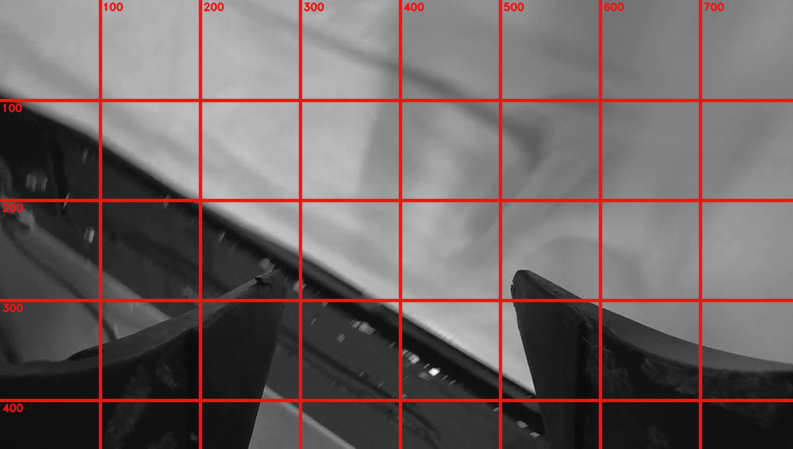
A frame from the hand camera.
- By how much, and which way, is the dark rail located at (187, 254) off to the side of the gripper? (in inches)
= left by 6.0
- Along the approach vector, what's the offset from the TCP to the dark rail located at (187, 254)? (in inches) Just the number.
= 3.6
